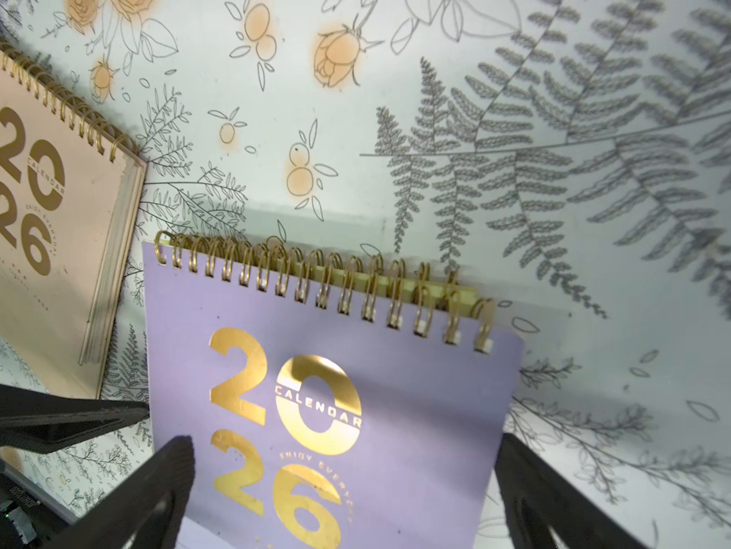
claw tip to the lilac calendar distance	0.013 meters
